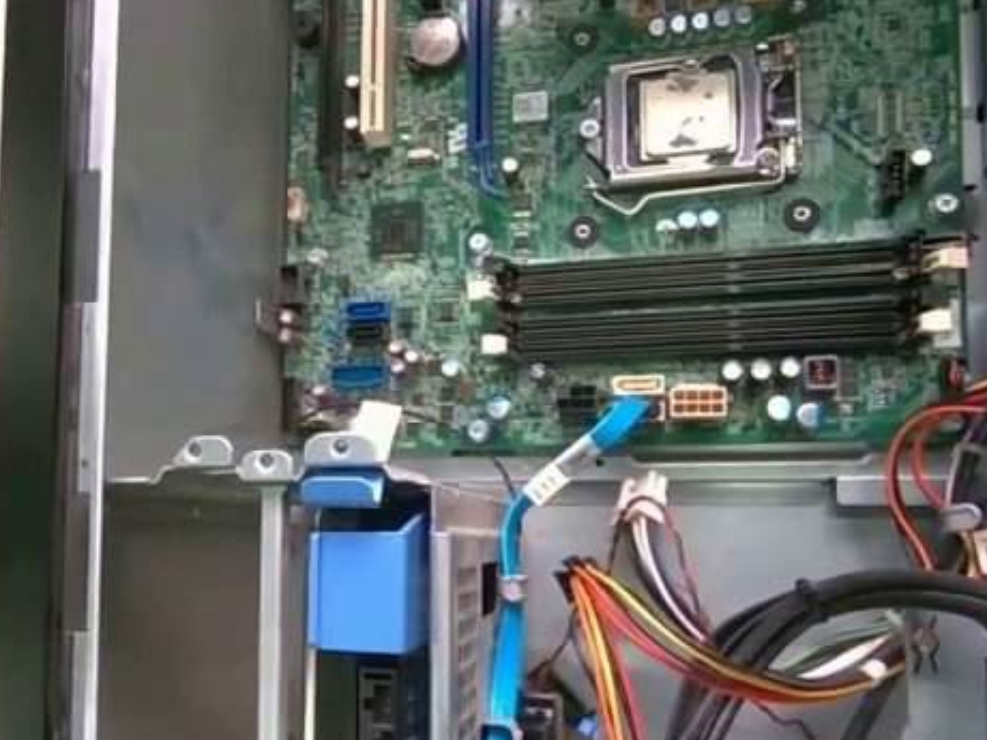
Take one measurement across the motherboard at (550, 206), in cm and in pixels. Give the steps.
True size ≈ 24.3 cm
Edge pixels: (288, 206), (964, 206)
Size in pixels = 964 - 288 = 676 px
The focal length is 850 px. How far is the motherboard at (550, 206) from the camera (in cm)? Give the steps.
Distance = focal length * true size / size in pixels = 850 * 24.3 / 676 = 30.6 cm
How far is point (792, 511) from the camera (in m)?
0.301
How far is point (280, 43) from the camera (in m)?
0.357
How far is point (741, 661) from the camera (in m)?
0.255
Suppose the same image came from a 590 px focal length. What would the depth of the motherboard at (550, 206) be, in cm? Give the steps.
Distance = focal length * true size / size in pixels = 590 * 24.3 / 676 = 21.2 cm
